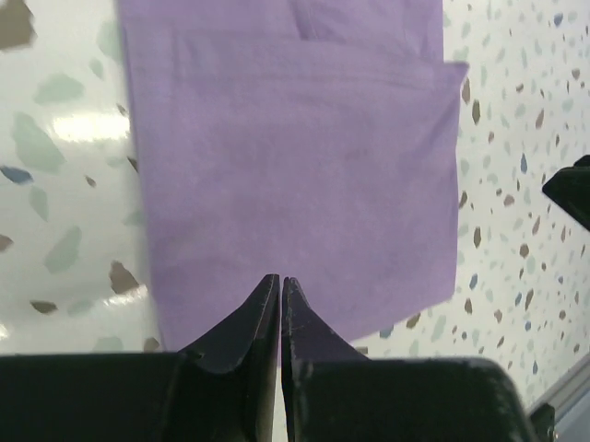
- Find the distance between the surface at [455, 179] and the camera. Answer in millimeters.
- 321 millimeters
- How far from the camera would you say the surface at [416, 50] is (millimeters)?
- 273 millimeters
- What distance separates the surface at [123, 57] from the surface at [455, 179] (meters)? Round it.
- 0.27 meters
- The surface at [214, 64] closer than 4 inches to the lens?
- nope
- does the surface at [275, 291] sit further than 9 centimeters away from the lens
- yep
